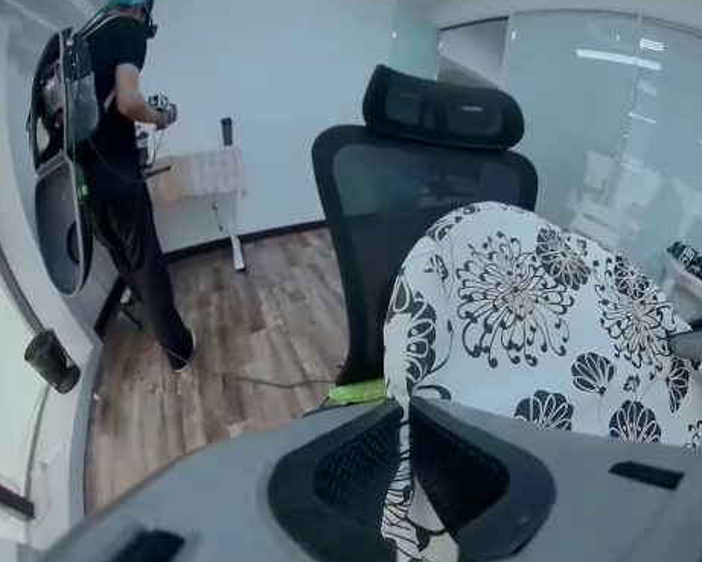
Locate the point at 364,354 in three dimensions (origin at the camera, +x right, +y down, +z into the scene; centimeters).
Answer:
(2.5, 14.8, 45.5)

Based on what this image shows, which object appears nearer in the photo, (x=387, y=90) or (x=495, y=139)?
(x=387, y=90)

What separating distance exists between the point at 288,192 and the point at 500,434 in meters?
2.293

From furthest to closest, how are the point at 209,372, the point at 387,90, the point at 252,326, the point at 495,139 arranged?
the point at 252,326 → the point at 209,372 → the point at 495,139 → the point at 387,90

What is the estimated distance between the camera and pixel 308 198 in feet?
7.215

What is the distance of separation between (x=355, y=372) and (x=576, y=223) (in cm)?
173.1

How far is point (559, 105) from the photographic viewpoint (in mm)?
1056

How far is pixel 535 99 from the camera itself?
1.209 m

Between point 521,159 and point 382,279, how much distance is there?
1.467 feet

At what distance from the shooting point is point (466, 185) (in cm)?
42.5

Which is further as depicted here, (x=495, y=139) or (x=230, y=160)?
(x=230, y=160)

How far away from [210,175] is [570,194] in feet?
8.356

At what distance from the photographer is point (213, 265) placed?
187.7 cm

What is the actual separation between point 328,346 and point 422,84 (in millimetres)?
1128

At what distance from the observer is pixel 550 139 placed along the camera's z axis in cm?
122.4

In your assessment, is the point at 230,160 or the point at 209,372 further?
the point at 230,160

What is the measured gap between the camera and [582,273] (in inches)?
6.96

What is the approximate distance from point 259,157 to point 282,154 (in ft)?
0.639

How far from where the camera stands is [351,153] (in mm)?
395

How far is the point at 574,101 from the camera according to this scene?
0.938m

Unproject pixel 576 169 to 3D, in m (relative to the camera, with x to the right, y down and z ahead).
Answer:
(1.624, -0.862, 1.116)

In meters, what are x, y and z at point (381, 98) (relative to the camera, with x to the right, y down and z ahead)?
(0.043, -0.333, 0.354)

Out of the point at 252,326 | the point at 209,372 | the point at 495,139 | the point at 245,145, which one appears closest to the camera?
the point at 495,139
